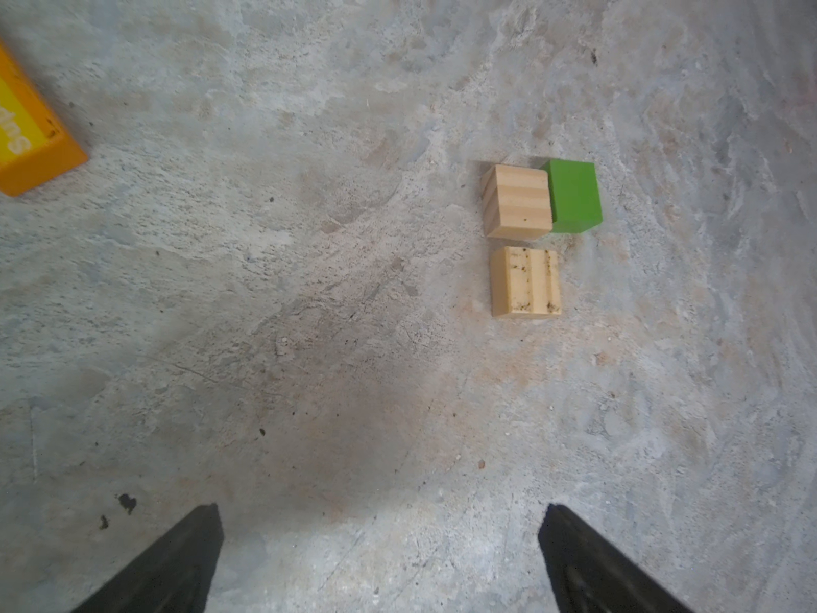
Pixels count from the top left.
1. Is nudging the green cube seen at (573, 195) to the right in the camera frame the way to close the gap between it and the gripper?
no
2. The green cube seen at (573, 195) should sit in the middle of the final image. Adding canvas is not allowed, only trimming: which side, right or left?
left
